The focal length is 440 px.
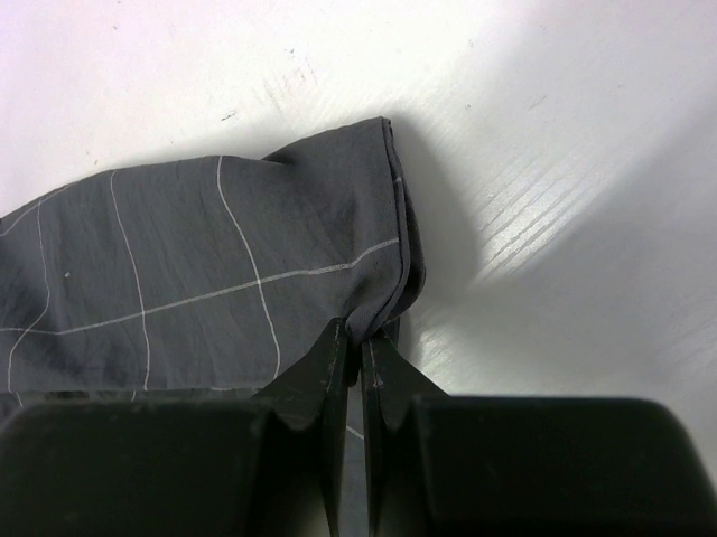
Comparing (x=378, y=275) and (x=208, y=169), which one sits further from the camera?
(x=208, y=169)

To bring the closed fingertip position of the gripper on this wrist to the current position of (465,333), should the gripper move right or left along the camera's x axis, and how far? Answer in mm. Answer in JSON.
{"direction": "right", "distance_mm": 39}

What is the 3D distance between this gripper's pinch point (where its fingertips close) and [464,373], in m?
0.044

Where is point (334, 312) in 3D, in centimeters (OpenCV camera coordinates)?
(-0.8, 1.7, 16.5)

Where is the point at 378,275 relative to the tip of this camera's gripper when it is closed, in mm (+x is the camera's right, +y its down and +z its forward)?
(8, -18, 3)

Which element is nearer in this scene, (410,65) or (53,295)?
(410,65)

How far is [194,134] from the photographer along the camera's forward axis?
21.9 cm

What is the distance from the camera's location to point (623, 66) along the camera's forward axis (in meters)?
0.123

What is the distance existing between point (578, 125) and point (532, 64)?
0.079ft

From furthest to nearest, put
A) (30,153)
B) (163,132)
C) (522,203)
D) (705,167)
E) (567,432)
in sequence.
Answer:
(30,153)
(163,132)
(522,203)
(705,167)
(567,432)

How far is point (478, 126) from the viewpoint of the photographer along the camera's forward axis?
0.146 metres

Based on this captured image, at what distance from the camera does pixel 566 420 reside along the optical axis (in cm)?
3.3

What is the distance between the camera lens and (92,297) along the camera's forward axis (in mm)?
263

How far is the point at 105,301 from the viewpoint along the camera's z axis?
0.837 feet

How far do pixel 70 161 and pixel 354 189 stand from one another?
23.1 centimetres

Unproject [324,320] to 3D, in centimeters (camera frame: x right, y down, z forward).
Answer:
(-1.2, 2.0, 16.9)

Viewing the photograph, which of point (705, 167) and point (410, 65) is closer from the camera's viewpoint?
point (705, 167)

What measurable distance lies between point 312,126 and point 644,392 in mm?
150

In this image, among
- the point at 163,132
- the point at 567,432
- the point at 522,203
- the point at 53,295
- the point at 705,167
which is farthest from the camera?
the point at 53,295

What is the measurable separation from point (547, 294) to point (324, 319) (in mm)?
79

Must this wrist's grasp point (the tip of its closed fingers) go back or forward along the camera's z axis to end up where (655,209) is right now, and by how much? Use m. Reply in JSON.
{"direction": "back", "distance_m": 0.026}

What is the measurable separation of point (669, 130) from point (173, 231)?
19.6 cm

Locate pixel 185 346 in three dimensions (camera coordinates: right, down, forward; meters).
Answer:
(-0.084, 0.039, 0.218)

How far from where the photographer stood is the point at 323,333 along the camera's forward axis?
0.126m

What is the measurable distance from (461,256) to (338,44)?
0.094 metres

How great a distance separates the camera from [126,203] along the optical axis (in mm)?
232

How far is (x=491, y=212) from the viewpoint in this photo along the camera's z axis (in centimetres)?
14.7
